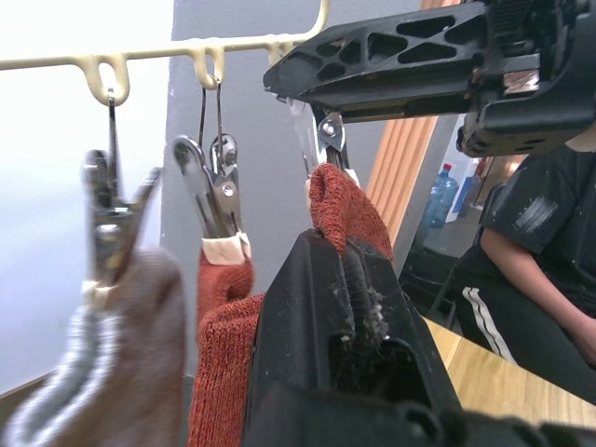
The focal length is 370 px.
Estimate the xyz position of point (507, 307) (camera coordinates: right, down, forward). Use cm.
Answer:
(51.2, 20.4, 86.9)

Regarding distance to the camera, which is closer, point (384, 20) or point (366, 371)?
point (366, 371)

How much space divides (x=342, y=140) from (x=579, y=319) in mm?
947

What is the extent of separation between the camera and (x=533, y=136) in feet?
0.347

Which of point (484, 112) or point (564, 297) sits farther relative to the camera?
point (564, 297)

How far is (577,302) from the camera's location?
0.867 meters

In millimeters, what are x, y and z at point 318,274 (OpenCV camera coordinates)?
(5, 10, 72)

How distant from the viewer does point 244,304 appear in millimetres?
89

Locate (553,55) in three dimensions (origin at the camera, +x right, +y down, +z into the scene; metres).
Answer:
(0.071, -0.046, 0.098)

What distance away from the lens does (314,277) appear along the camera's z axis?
0.232 ft

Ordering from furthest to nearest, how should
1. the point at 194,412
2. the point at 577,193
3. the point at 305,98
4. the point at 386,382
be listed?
the point at 577,193 → the point at 305,98 → the point at 194,412 → the point at 386,382

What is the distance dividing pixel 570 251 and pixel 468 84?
94.1 centimetres

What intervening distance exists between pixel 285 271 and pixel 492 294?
3.178ft

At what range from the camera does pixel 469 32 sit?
0.352ft

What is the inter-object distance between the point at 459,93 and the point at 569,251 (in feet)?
3.079

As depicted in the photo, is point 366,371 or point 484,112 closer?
point 366,371

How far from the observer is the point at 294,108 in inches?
5.12

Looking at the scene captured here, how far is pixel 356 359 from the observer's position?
6.3 cm

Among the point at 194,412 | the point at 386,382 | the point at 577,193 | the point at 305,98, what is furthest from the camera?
the point at 577,193

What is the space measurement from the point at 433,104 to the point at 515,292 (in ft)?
3.082

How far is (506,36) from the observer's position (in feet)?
0.338

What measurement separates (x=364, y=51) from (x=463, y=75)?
0.031 metres

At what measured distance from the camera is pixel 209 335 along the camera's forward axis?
8.4 centimetres
